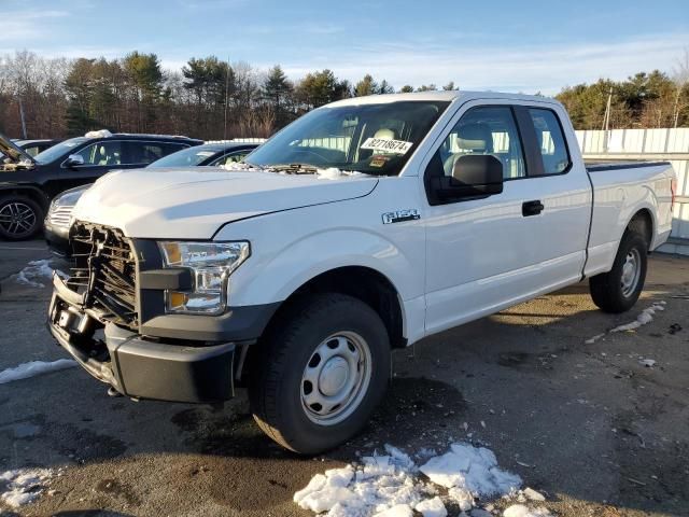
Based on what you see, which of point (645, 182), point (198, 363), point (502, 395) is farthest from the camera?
point (645, 182)

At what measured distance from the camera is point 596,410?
3520 millimetres

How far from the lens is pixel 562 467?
113 inches

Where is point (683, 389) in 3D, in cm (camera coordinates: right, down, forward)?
(242, 94, 388)

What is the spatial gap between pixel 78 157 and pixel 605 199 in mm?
8769

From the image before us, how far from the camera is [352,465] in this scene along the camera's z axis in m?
2.82

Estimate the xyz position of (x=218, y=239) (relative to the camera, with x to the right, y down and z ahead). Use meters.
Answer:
(-0.56, -0.08, 2.41)

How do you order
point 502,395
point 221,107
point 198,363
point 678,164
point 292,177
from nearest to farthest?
1. point 198,363
2. point 292,177
3. point 502,395
4. point 678,164
5. point 221,107

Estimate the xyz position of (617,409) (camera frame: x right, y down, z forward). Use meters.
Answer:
(1.78, 0.99, 3.54)

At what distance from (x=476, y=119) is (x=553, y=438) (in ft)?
7.01

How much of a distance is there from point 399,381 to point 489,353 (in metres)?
0.99

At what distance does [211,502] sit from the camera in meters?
2.58

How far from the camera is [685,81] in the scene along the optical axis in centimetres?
2720

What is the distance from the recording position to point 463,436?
3.14m

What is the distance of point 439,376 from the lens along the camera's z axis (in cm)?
403

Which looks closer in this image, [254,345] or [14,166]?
[254,345]

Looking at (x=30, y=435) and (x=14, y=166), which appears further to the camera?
(x=14, y=166)

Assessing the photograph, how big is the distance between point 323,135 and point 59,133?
51.7 metres

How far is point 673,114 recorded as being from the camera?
89.8 ft

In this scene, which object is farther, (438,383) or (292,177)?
(438,383)

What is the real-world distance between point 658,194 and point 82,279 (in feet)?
18.2

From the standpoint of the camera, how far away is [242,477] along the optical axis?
2.77m

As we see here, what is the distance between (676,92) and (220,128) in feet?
116
